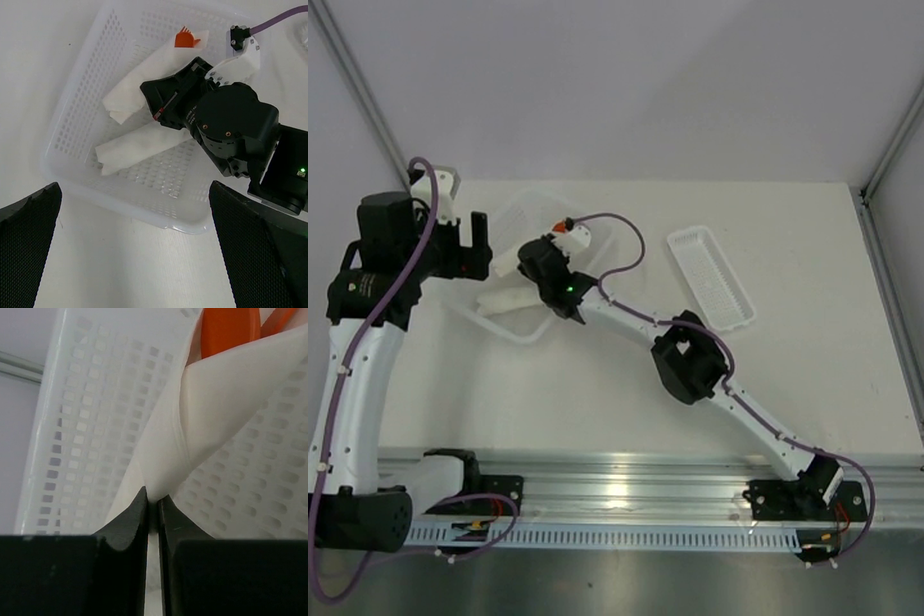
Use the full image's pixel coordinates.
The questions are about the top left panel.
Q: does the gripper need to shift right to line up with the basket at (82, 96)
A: no
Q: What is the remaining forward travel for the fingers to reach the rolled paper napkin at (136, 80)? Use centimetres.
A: 27.2 centimetres
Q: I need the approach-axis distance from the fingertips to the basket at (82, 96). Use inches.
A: 9.6 inches
